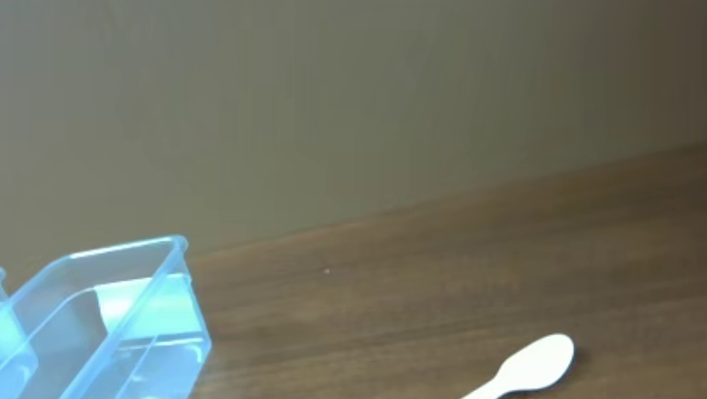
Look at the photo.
pixel 550,287 camera distance ... 43.7 cm
pixel 217,219 camera depth ... 64.0 cm
measured distance pixel 149,366 to pixel 222,398 ... 6.0 cm
viewer distance to pixel 149,366 ... 40.6 cm
distance pixel 7,92 to pixel 550,287 ... 56.8 cm
